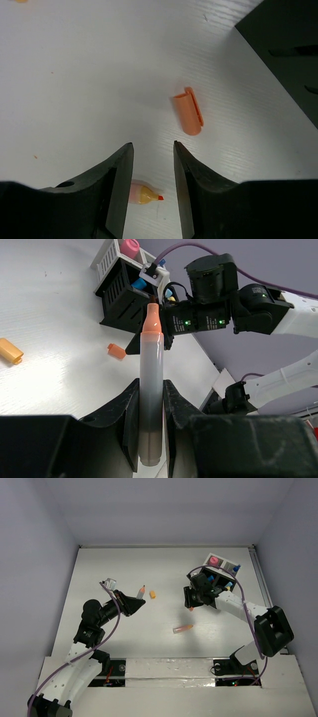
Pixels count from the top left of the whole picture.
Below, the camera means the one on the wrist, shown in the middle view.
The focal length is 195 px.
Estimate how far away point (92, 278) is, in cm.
55.3
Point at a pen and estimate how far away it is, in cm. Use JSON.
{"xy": [151, 373], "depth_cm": 11.7}
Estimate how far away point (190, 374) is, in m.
0.651
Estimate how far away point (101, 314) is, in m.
0.508
